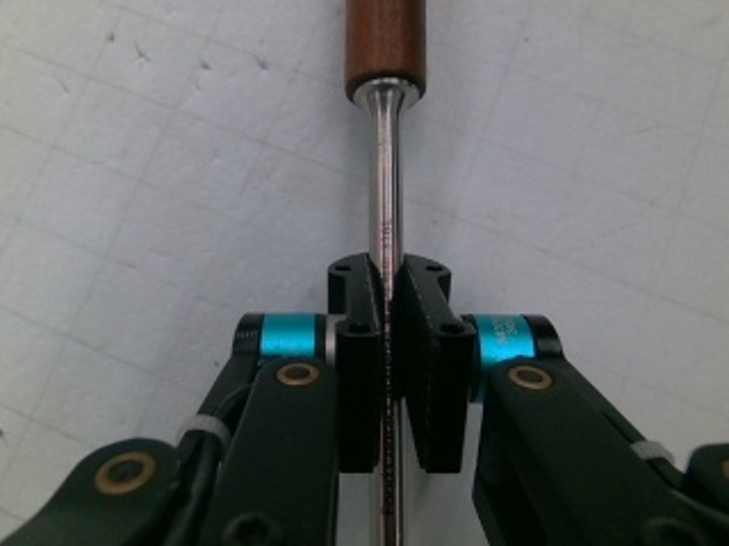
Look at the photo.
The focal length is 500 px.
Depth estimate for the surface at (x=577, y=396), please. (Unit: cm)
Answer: 6.7 cm
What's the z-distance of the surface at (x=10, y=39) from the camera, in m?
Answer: 0.120 m
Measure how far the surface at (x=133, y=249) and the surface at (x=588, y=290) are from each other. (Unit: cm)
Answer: 10.6 cm
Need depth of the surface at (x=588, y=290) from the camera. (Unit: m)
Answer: 0.116 m
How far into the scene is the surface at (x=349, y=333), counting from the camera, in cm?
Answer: 7.6 cm
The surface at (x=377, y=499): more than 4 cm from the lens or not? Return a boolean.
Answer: true
